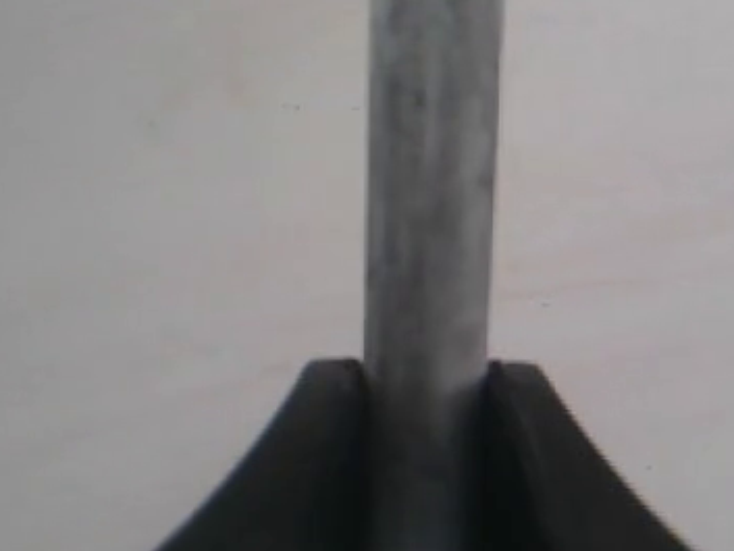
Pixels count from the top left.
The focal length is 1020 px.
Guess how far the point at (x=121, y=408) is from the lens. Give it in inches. About 10.0in.
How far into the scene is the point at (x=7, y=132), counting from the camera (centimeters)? About 23.7cm.
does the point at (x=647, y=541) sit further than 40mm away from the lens Yes.
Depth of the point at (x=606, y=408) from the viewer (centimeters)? About 26.8cm.
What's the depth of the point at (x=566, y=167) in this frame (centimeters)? About 25.2cm.
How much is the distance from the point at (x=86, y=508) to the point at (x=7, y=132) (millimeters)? About 92mm.
